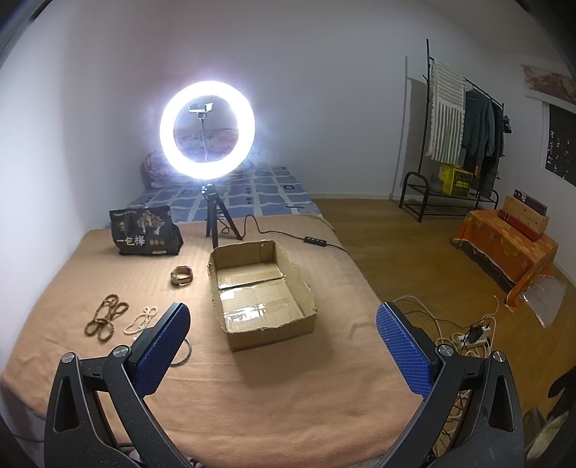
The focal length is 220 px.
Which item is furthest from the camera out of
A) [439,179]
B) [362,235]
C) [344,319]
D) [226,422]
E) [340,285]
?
[439,179]

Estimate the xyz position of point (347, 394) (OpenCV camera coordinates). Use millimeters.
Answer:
(101, 243, 276)

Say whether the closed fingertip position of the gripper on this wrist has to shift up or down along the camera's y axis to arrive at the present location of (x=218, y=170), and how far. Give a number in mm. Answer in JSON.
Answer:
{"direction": "up", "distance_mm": 215}

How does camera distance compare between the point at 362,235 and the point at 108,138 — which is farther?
the point at 362,235

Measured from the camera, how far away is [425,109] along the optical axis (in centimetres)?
162.8

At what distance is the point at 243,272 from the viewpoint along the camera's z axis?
1.735 feet

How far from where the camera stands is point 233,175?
1.31 metres

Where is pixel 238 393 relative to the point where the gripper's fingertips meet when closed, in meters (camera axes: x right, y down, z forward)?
(-0.071, 0.201, 0.147)

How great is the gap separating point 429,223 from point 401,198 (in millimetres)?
361

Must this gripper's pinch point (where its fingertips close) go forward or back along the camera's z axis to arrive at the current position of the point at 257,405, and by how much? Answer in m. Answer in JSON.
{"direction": "forward", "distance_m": 0.132}

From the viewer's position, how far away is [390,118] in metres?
1.67

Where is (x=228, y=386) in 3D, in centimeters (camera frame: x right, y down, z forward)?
(-8.7, 23.2, 28.5)

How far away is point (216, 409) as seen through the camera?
0.25 meters

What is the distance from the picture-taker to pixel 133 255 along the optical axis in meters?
0.57

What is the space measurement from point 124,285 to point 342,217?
150.8cm

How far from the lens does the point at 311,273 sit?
0.55 m

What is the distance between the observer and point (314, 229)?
29.66 inches

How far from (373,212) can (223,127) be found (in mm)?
1371

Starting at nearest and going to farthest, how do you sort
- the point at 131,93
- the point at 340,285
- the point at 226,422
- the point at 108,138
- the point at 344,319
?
the point at 226,422 → the point at 344,319 → the point at 340,285 → the point at 108,138 → the point at 131,93

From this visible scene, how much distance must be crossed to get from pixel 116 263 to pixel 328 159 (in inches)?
68.70

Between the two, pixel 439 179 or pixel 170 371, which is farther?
pixel 439 179

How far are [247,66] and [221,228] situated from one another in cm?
140.9

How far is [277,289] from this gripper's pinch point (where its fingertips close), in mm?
363

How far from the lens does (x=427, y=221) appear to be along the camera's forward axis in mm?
1641

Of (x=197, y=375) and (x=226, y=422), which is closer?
(x=226, y=422)

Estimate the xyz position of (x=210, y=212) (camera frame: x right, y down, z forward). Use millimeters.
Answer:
(-201, -75, 586)

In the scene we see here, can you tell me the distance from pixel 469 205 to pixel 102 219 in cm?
349.4
